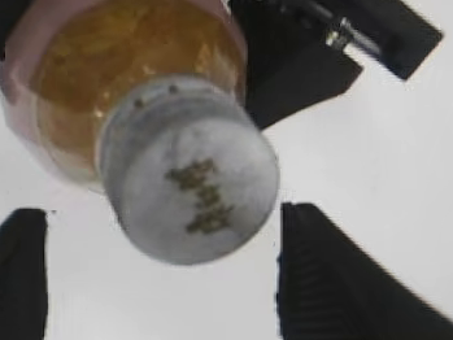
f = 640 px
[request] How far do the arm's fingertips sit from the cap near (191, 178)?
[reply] It measures 1.1 in.
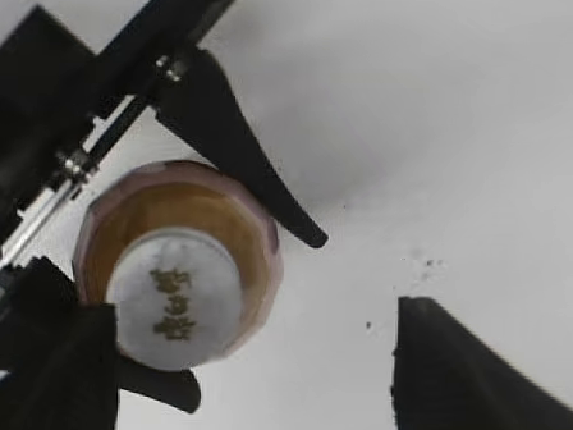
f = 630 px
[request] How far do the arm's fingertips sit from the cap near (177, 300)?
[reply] It measures 0.7 in.
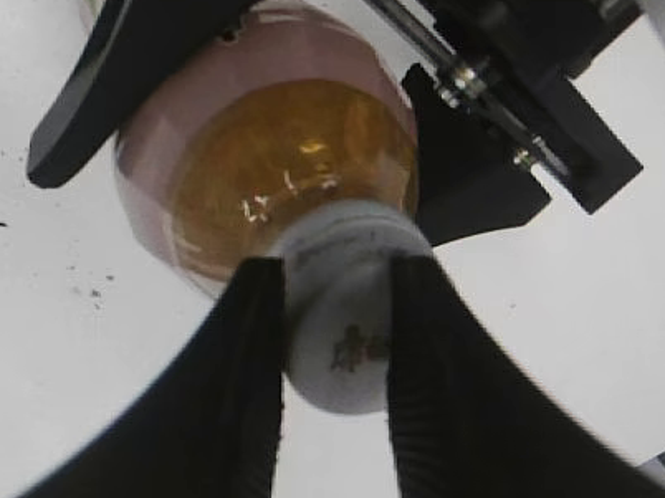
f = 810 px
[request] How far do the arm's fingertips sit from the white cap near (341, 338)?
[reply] It measures 0.4 in.
